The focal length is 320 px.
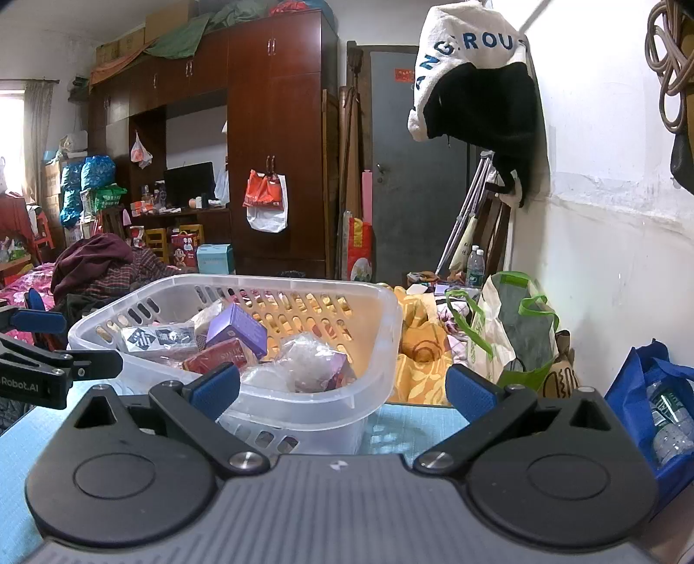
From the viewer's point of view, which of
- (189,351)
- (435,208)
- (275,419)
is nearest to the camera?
(275,419)

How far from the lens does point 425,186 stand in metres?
2.419

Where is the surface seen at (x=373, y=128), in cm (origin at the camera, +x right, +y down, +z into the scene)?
(23.1, -126.7, 230.6)

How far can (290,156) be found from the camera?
7.221 ft

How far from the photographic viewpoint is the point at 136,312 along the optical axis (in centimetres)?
31.2

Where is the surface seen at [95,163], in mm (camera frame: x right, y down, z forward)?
(-2355, -1194, 2208)

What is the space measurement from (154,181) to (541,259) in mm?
3338

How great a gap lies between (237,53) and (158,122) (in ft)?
4.184

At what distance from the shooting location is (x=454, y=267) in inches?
66.05

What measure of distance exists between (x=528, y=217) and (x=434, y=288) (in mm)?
567

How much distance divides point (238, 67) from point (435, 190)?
73.57 inches

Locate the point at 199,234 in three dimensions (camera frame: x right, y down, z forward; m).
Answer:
(-1.208, -0.463, 2.485)

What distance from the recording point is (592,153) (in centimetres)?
60.1

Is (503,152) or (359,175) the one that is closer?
(503,152)

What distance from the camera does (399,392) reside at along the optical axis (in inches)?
30.17

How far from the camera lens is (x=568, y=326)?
777mm

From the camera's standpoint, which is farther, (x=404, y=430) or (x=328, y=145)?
(x=328, y=145)

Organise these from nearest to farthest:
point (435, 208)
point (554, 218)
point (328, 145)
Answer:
point (554, 218) → point (328, 145) → point (435, 208)

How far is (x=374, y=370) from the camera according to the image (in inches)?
7.24

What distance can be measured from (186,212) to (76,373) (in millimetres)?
2775

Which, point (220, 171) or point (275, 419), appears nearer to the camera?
point (275, 419)

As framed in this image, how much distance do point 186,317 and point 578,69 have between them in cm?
109.1

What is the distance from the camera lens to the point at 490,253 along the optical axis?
4.548ft
